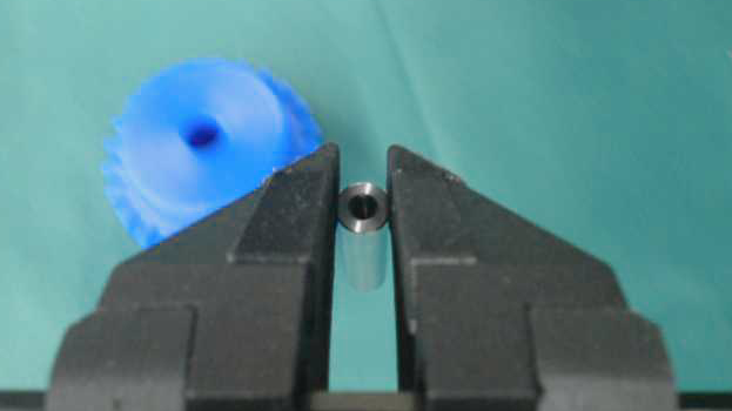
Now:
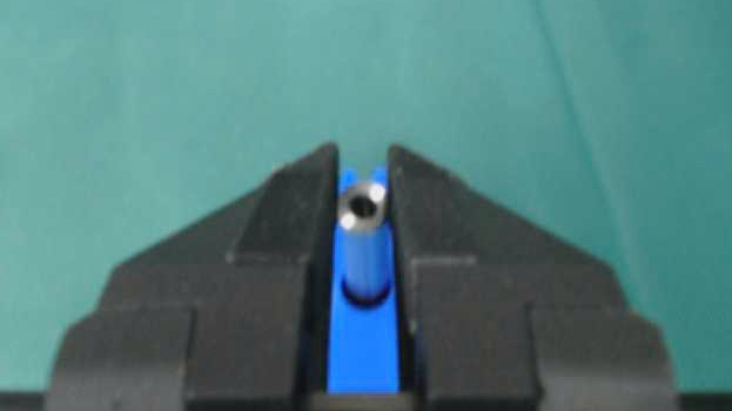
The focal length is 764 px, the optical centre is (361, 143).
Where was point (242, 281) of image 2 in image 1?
on the gripper
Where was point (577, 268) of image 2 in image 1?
on the gripper
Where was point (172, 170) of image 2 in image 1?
[58, 86]
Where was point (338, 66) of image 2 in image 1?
[194, 0]
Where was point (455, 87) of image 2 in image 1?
[288, 9]
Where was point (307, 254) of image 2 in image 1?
on the gripper
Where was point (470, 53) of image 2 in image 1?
out of view
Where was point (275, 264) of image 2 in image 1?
on the gripper
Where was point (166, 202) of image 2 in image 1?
[54, 110]
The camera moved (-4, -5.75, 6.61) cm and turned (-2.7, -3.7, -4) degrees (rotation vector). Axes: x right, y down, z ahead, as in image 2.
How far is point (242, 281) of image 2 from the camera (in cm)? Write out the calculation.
Match in image 1: it moves with the camera, so can't triangulate
Estimated depth ≈ 9.1 cm
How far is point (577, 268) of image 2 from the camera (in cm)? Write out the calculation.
Match in image 1: it moves with the camera, so can't triangulate
Estimated depth ≈ 9.4 cm
